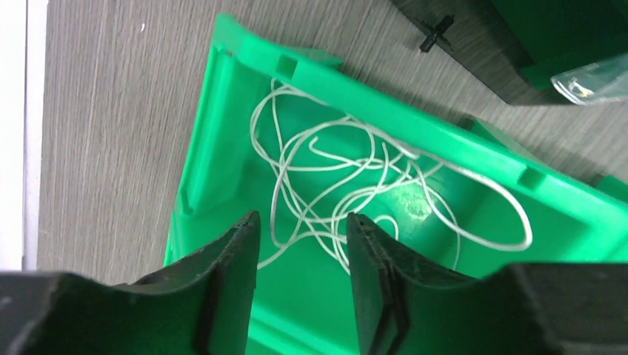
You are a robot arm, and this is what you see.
Looking at this photo's reflection in a mirror, which side of the picture is the green bin at (x=204, y=126) on, right or left?
(A) right
(B) left
A
Suppose a toy car drives from the green bin at (x=204, y=126) straight to the photo's right side. Does it have to cross the middle of the photo?
(A) yes
(B) no
A
